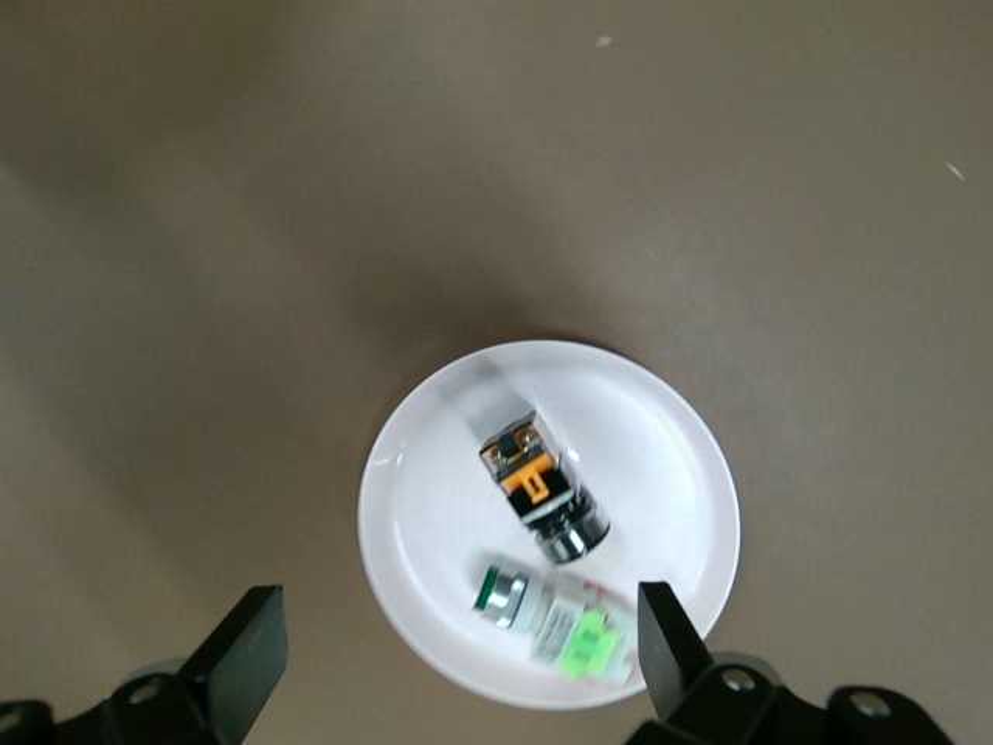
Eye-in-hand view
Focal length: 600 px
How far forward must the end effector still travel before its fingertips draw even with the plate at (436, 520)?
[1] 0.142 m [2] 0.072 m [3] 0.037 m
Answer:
1
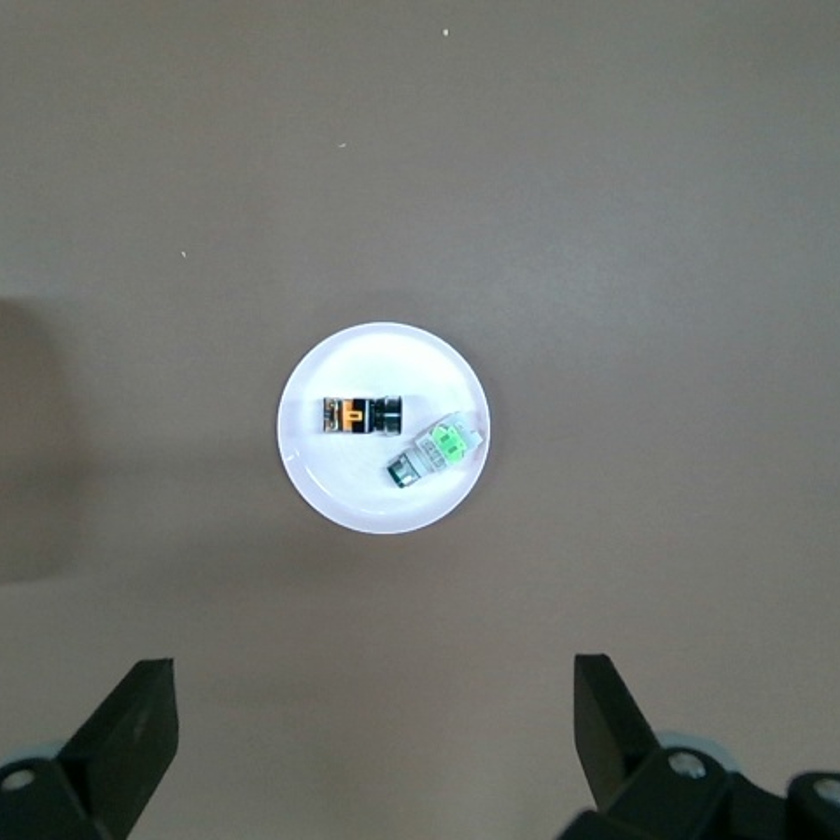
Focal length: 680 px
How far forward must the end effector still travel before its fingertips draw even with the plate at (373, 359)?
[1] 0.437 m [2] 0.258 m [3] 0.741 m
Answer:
1
